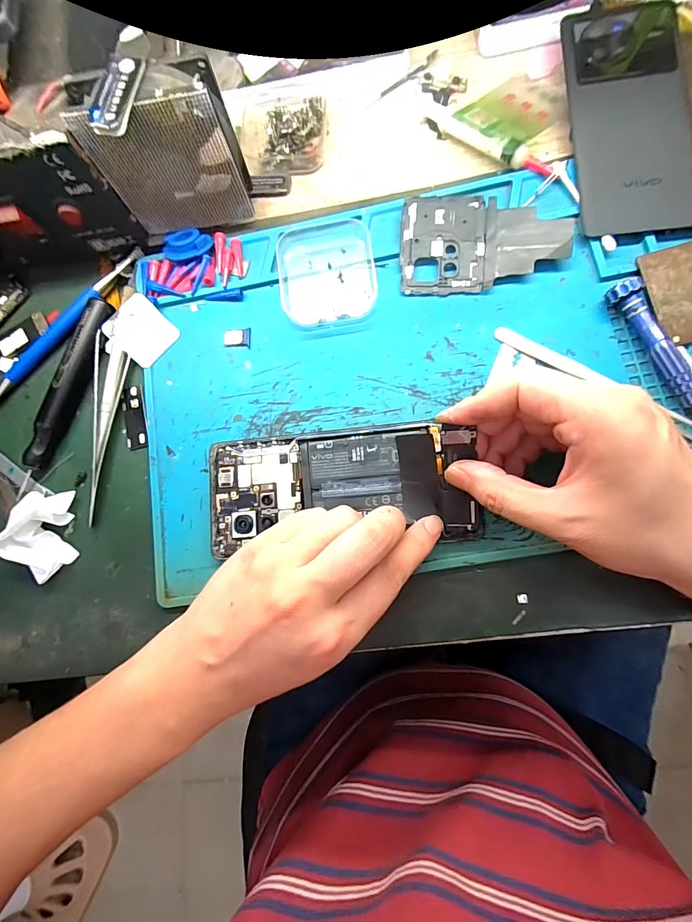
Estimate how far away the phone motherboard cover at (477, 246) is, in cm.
24.8
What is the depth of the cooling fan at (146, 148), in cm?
23.6
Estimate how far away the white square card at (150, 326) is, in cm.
26.6
